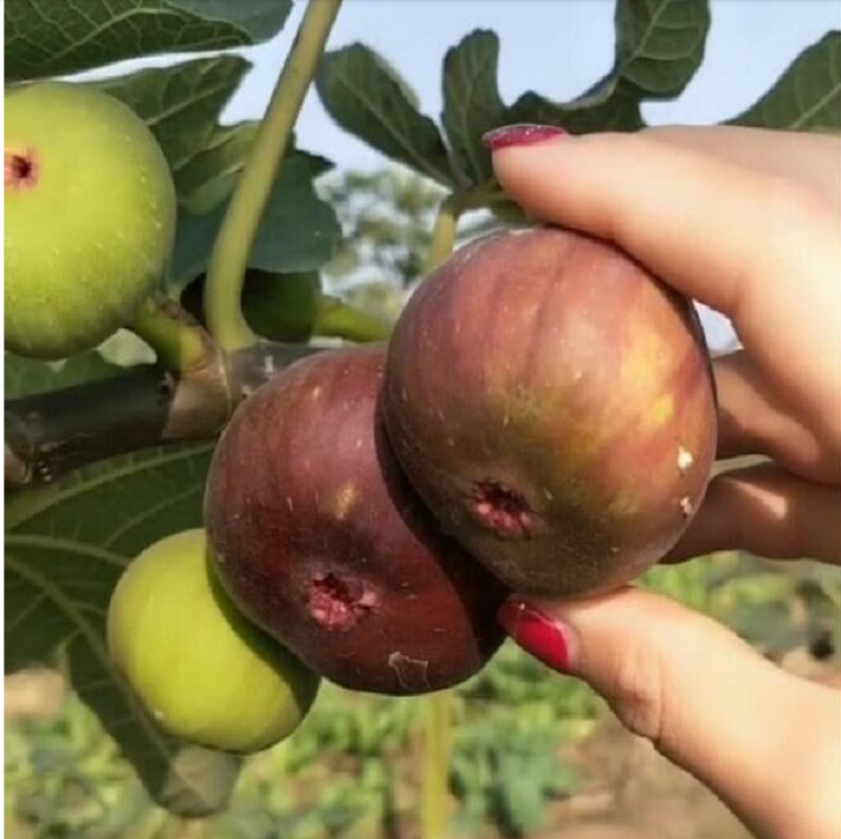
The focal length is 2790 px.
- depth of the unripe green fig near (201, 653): 43.7 centimetres
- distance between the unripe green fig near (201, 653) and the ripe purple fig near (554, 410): 8.8 centimetres
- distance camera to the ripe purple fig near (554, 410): 37.7 centimetres
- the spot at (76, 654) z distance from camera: 52.4 centimetres
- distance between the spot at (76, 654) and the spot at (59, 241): 13.5 centimetres
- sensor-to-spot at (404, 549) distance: 40.9 centimetres
